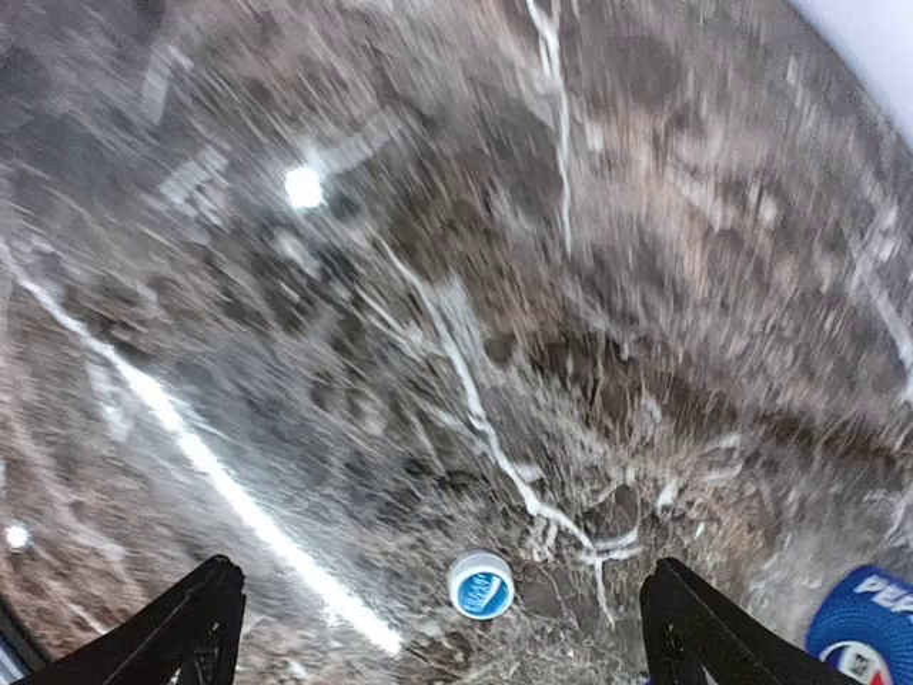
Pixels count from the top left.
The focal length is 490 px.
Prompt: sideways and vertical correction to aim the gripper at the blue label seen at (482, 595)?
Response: right by 0.7 inches, down by 4.3 inches

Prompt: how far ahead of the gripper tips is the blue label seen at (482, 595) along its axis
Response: 3.0 inches

